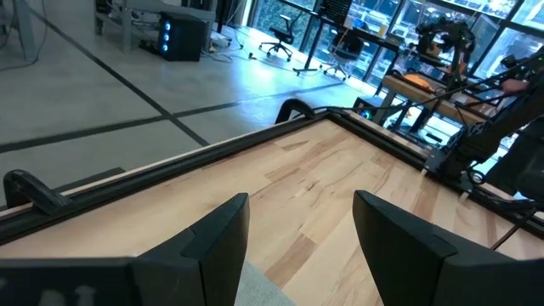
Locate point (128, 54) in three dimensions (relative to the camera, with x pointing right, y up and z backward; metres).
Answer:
(-1.595, 1.102, -2.979)

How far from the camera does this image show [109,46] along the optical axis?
2.99 meters

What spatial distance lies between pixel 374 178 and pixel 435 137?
309.6cm

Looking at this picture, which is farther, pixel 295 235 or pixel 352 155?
pixel 352 155

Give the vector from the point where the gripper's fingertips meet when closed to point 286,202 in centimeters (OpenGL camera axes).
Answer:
(1.0, -6.0, -35.2)

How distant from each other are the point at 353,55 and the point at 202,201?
454.7 centimetres

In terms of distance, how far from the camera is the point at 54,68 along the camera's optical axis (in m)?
2.27

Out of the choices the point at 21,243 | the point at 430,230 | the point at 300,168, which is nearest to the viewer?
the point at 430,230

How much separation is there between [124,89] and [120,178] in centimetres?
229.8

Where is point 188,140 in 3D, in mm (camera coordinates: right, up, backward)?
(-623, 108, -1980)

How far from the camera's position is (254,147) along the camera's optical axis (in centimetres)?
57.5

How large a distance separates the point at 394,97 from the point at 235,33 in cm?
382.6

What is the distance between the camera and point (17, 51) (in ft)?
7.59

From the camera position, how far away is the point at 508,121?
21.83 inches

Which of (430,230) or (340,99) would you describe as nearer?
(430,230)

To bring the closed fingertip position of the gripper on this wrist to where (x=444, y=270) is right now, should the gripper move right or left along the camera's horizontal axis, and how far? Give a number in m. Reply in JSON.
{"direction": "right", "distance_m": 0.025}

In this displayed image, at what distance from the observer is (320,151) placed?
65.5 centimetres

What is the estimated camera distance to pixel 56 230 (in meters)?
0.30

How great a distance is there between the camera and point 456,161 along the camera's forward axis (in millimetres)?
701

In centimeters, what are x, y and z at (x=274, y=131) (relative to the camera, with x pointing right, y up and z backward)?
(-0.2, 5.7, -64.4)

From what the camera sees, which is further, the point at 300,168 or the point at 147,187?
the point at 300,168

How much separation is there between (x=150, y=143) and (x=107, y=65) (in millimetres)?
1352

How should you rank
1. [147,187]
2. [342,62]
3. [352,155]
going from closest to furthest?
[147,187] < [352,155] < [342,62]

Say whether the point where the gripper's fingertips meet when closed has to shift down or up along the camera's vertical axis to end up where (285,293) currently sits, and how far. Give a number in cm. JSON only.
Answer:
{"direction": "down", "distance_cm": 14.3}

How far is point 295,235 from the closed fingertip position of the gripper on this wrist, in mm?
313

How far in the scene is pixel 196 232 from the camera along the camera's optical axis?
71 mm

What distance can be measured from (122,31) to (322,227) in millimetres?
3361
